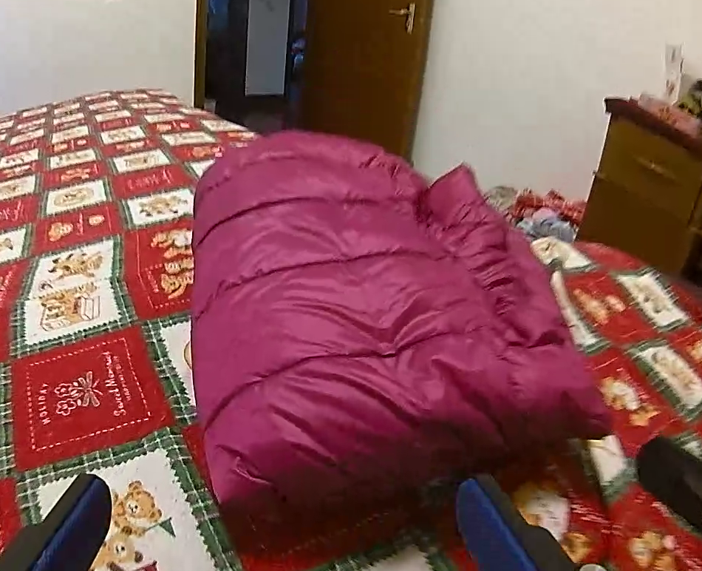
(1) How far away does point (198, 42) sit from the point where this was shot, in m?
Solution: about 2.14m
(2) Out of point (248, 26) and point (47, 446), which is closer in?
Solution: point (47, 446)
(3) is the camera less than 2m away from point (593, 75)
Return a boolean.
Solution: true
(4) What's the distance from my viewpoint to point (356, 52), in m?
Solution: about 2.41m
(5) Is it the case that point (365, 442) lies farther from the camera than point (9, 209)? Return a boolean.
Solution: false
